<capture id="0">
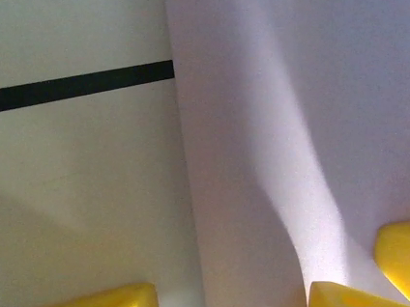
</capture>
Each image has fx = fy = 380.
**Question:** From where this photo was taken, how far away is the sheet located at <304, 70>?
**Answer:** roughly 99 millimeters

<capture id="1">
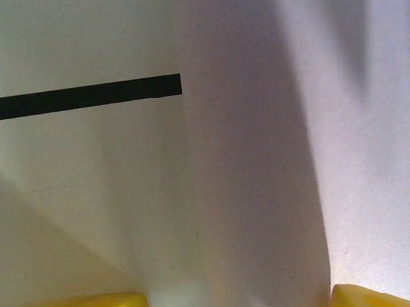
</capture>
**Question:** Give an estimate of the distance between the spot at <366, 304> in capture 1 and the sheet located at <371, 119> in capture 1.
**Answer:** roughly 40 millimeters

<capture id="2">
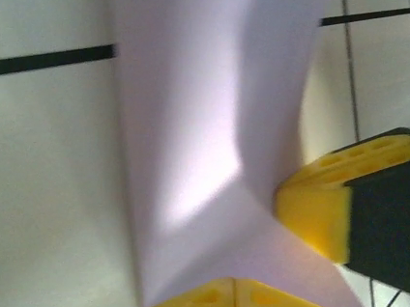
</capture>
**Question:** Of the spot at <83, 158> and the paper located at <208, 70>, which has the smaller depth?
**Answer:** the spot at <83, 158>

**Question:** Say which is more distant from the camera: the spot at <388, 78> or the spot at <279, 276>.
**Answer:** the spot at <388, 78>

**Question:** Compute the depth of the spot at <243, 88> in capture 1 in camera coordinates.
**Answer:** roughly 74 millimeters

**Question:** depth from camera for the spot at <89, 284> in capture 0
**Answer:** roughly 84 millimeters

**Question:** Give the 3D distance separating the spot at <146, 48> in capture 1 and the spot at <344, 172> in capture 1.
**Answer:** roughly 52 millimeters

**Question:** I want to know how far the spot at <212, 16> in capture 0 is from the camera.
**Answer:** roughly 85 millimeters

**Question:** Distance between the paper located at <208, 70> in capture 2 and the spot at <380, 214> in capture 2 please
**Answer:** roughly 83 millimeters

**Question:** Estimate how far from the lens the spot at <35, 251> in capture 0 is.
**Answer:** roughly 77 millimeters

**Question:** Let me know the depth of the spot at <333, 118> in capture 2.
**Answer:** roughly 201 millimeters

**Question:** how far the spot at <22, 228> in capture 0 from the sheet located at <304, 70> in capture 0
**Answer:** roughly 74 millimeters

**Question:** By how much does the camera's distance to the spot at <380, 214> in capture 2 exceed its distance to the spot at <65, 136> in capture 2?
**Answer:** roughly 31 millimeters

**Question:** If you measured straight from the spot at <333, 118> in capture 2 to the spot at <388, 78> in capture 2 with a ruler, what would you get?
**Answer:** roughly 75 millimeters

